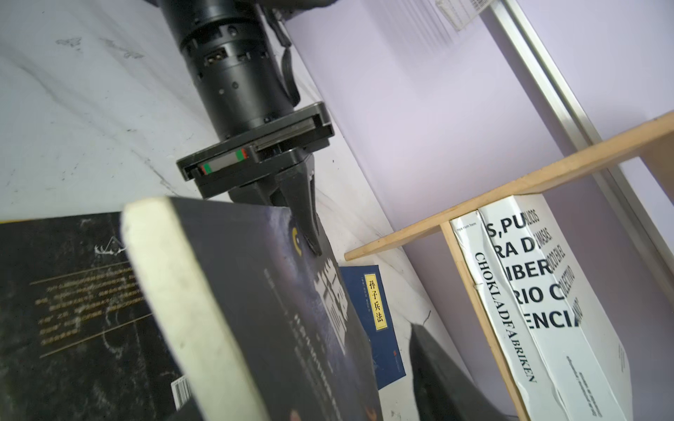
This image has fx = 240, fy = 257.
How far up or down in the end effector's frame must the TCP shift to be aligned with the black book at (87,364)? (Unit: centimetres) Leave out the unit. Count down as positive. 11.0
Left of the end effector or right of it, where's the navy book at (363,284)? right
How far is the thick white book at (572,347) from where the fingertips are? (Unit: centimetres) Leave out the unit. 29.7
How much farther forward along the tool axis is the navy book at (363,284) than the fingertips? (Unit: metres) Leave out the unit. 0.271
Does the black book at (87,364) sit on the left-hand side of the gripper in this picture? Yep.
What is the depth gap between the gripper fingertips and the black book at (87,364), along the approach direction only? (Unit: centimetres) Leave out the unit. 5.8
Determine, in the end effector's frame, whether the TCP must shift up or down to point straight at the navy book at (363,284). down
